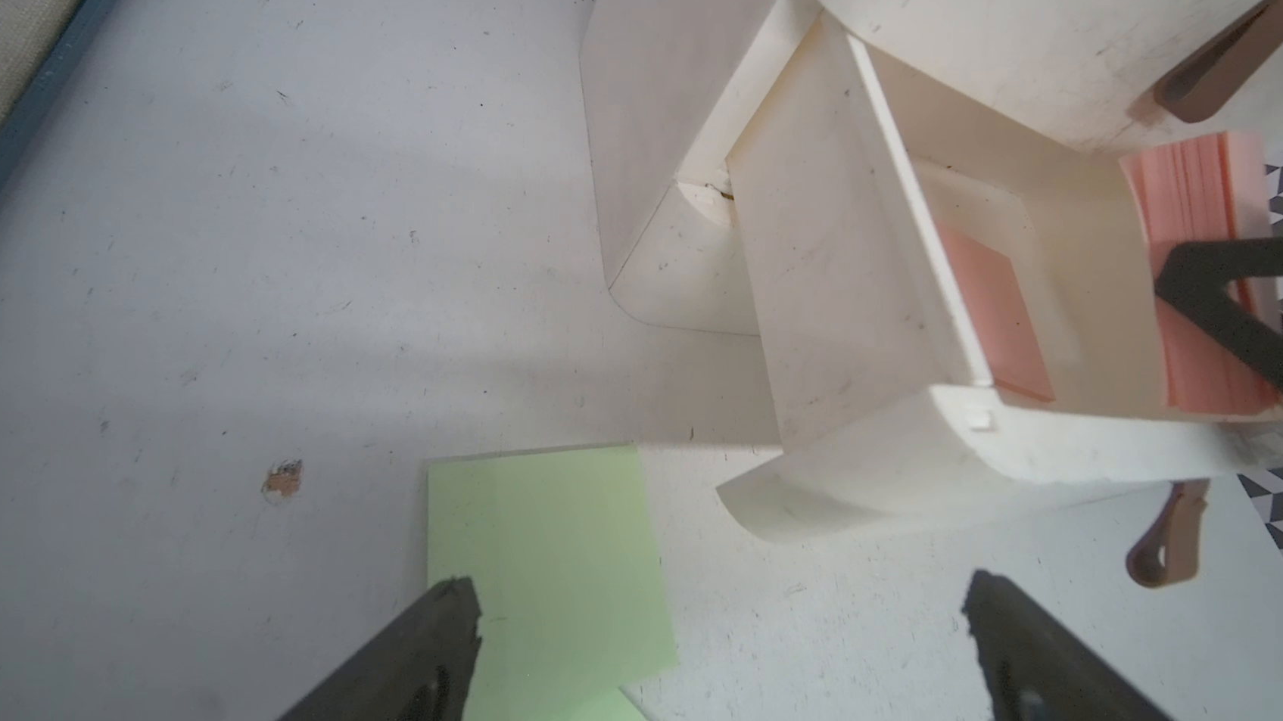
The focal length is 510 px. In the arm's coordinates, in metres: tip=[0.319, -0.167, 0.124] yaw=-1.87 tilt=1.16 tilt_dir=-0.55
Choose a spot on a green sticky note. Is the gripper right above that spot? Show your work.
Green sticky note: pixel (543, 569)
Where the gripper would land: (542, 630)
Error right in the picture ≈ -0.002 m
Error up in the picture ≈ 0.017 m
Picture right, in the arm's axes = (cos(yaw), sin(yaw)) = (cos(-1.87), sin(-1.87)) = (-0.295, -0.956)
Picture up, in the arm's axes = (-sin(yaw), cos(yaw)) = (0.956, -0.295)
Move = error right · picture right + error up · picture up = -0.002 · (-0.295, -0.956) + 0.017 · (0.956, -0.295) = (0.017, -0.003) m
Goal = tip + move = (0.319, -0.167) + (0.017, -0.003) = (0.336, -0.170) m
Distance to move = √(0.017² + (-0.003)²) = 0.017 m
Lined up (within 0.02 m)? 0.017 < 0.02, so yes
